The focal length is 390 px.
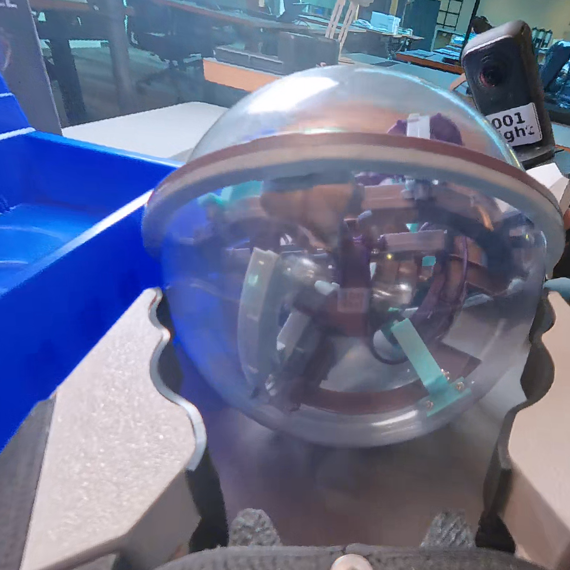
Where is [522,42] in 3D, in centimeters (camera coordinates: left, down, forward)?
(-15.6, -15.7, 23.9)

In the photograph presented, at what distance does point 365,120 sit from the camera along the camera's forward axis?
0.356 ft

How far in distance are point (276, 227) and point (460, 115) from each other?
66 millimetres

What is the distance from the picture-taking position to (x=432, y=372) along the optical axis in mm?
112

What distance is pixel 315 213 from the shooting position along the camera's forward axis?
0.10m

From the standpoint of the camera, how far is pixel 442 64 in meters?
2.19

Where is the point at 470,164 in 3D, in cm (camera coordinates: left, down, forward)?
(-4.4, -2.8, 8.7)

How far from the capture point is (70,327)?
0.14 metres

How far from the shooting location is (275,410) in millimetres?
130

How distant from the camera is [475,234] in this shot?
0.10m

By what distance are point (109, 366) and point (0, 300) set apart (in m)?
0.03

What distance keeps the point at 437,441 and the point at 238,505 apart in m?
0.10

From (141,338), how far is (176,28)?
4.16 m

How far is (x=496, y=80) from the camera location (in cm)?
26.1

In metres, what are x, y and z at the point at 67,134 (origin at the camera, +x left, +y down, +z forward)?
(0.246, -0.174, 0.534)

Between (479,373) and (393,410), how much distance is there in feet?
0.10

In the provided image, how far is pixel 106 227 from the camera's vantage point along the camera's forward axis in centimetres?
14.4
